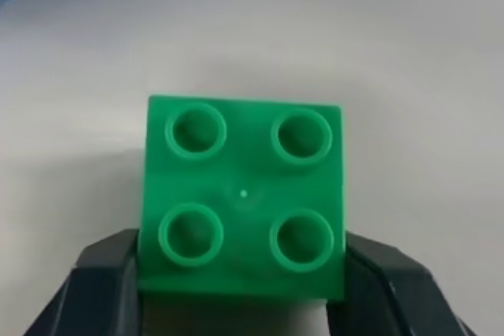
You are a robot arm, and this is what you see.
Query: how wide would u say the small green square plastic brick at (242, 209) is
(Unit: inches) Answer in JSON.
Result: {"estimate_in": 1.2}
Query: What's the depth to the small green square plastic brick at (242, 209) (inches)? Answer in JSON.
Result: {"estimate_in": 3.5}
